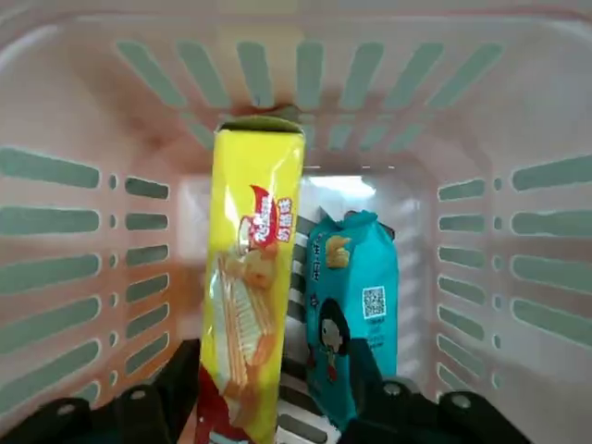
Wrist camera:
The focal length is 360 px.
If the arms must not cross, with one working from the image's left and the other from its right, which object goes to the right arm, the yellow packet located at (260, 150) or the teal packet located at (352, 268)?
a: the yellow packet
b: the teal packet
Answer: b
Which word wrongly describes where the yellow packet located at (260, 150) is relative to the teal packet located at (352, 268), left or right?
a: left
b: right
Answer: b
